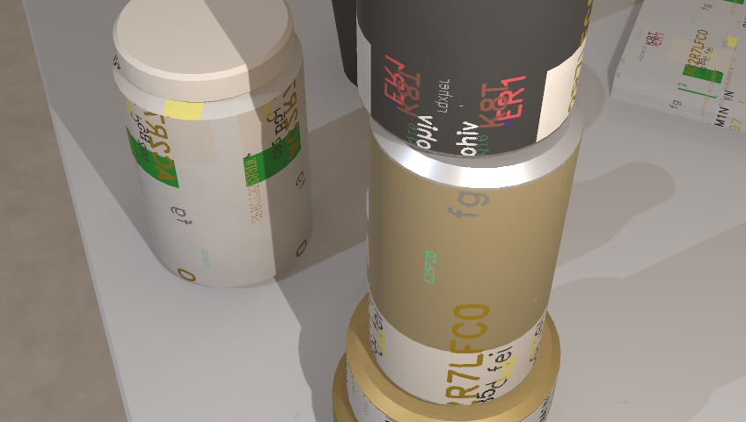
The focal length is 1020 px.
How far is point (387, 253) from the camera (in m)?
0.332
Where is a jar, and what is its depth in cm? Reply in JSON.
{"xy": [217, 134], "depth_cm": 42.6}
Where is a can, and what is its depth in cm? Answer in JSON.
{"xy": [464, 262], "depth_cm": 31.4}
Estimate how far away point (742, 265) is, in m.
0.516
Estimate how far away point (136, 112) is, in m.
0.430
